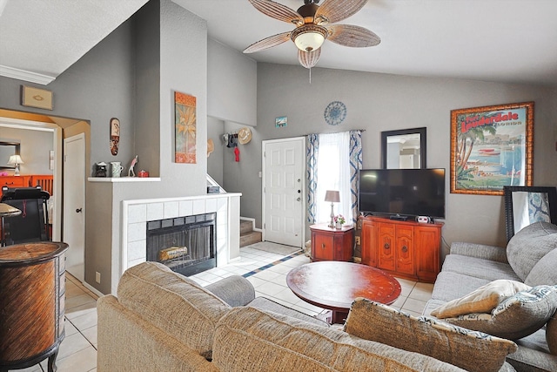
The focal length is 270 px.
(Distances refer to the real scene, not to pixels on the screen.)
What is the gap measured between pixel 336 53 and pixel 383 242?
105 inches

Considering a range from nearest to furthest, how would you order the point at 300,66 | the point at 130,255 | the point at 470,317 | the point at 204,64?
1. the point at 470,317
2. the point at 130,255
3. the point at 204,64
4. the point at 300,66

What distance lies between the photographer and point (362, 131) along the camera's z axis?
4.33m

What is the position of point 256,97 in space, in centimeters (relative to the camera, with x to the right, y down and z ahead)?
(-46, -184, 567)

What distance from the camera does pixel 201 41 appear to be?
3928mm

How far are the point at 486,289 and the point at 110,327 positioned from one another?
178cm

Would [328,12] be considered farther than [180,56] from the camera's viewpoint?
No

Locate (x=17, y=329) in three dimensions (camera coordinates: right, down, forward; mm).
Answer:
(-1613, 889, 1690)

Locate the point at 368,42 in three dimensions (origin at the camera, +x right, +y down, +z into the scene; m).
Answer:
(0.78, -1.25, 2.38)

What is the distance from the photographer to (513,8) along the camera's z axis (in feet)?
5.83

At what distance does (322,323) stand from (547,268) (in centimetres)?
164

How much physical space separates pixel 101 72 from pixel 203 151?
1.53 m

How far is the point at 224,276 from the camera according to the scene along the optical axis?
3.77 meters

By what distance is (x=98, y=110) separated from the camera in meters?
3.35

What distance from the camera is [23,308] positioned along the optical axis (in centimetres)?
170

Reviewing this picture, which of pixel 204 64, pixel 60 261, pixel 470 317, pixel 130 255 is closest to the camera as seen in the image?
pixel 470 317

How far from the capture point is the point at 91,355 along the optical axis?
6.98ft

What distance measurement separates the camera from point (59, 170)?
13.1 ft

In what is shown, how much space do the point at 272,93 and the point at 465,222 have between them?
3.91 m

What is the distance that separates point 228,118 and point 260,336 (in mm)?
4609

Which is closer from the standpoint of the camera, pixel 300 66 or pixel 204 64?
pixel 204 64

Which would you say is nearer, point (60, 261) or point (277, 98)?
point (60, 261)

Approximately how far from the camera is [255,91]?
563cm
